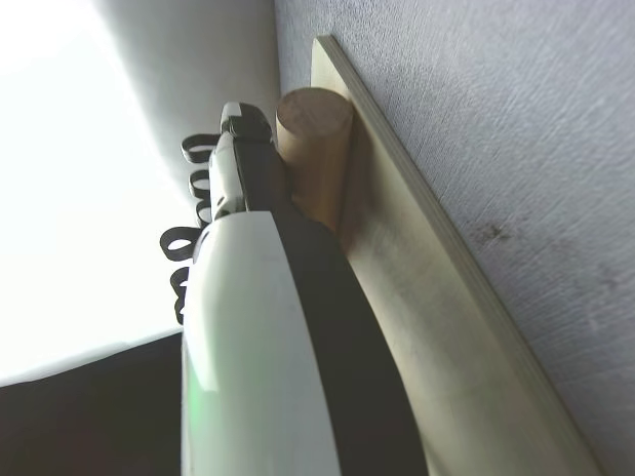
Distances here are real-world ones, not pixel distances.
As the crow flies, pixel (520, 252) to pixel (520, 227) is 6 mm.
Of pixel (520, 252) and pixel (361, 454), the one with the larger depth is pixel (520, 252).
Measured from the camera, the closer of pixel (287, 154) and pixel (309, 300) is pixel (309, 300).
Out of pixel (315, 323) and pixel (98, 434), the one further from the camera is pixel (98, 434).
